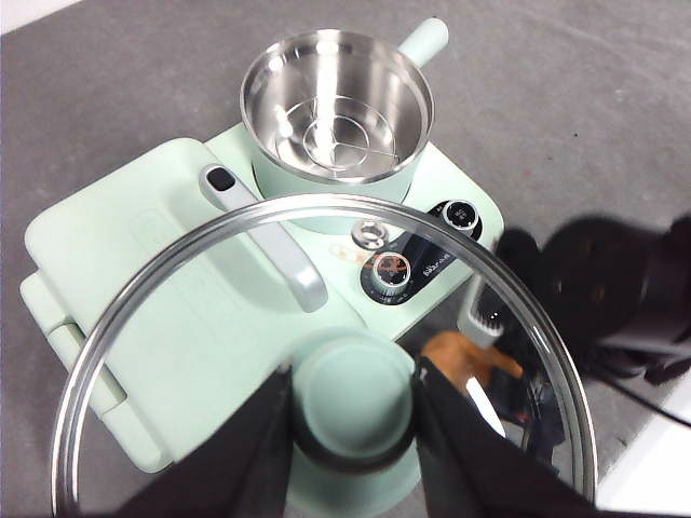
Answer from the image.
Is the small steamer @ 336,108 at less than 9 inches from the camera? Reply YES or NO.
Answer: NO
What is the depth value of the spot at pixel 373,111, in inches?
Answer: It's about 17.5 inches away.
How far is the spot at pixel 417,403 from me, looking through this camera, in inches?
Answer: It's roughly 4.3 inches from the lens.
What distance is there between the small steamer @ 336,108 and the lid @ 325,202, in inches?
Answer: About 11.7 inches, straight-line.
